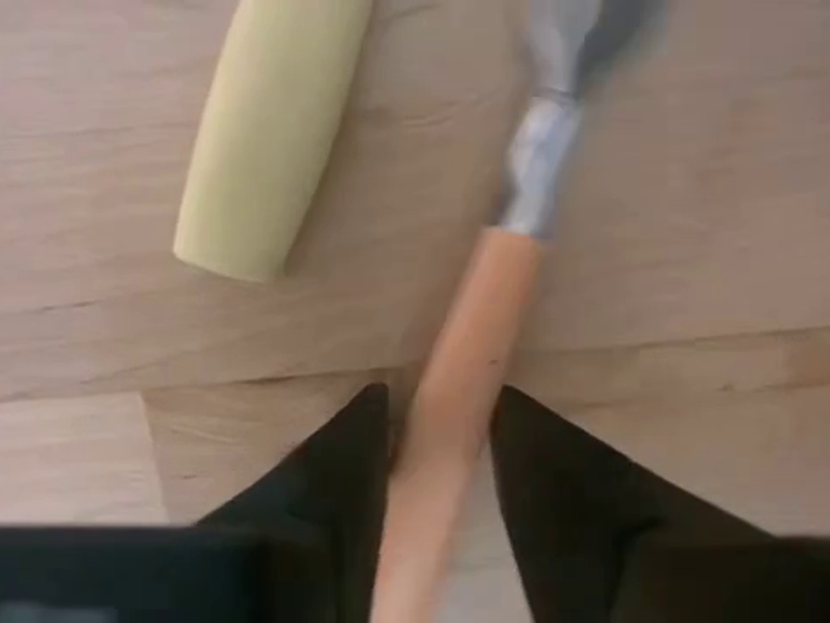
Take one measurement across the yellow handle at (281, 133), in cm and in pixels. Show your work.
Physical size ≈ 2.0 cm
Opposite edges: (204, 112), (331, 147)
Size in pixels = √((331 - 204)² + (147 - 112)²) = 132 px
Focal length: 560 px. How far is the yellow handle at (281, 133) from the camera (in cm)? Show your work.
Depth = focal length · physical size / size in pixels = 560 · 2.0 / 132 = 8.5 cm
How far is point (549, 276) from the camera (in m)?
0.103
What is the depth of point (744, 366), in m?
0.110
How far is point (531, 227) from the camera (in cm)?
10.0
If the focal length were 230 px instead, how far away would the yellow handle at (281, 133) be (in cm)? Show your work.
Depth = focal length · physical size / size in pixels = 230 · 2.0 / 132 = 3.5 cm
